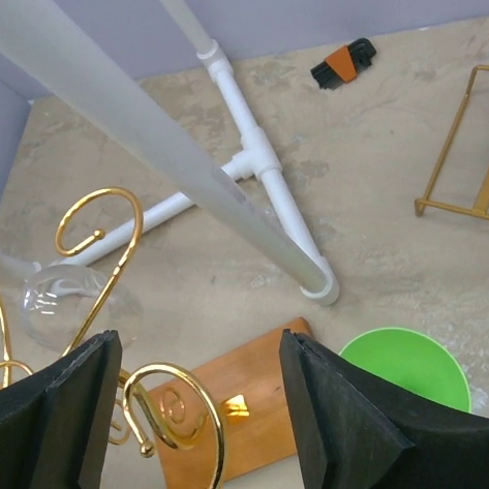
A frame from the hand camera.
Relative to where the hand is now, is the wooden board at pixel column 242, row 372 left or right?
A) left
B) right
B

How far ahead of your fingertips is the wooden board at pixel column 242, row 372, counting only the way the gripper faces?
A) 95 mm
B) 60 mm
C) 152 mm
C

